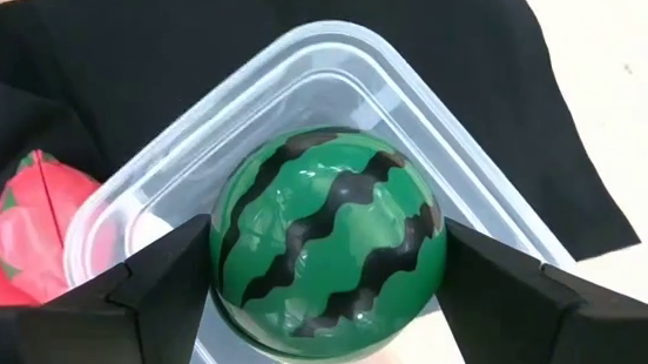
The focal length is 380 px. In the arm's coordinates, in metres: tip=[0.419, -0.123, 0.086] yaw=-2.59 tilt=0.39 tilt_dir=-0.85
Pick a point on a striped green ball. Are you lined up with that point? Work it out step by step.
Striped green ball: pixel (326, 233)
Spot straight below the gripper: (326, 230)
Error right in the picture ~ 0.000 m
Error up in the picture ~ 0.004 m
Picture right, in the arm's axes = (cos(yaw), sin(yaw)) = (cos(-2.59), sin(-2.59)) = (-0.852, -0.524)
Picture up, in the arm's axes = (-sin(yaw), cos(yaw)) = (0.524, -0.852)
Move = error right * picture right + error up * picture up = 0.000 * (-0.852, -0.524) + 0.004 * (0.524, -0.852) = (0.002, -0.003) m
Target = tip + move = (0.419, -0.123) + (0.002, -0.003) = (0.421, -0.126) m
Distance to move = sqrt(0.002**2 + (-0.003)**2) = 0.004 m
Lined up (within 0.02 m)? 0.004 < 0.02, so yes
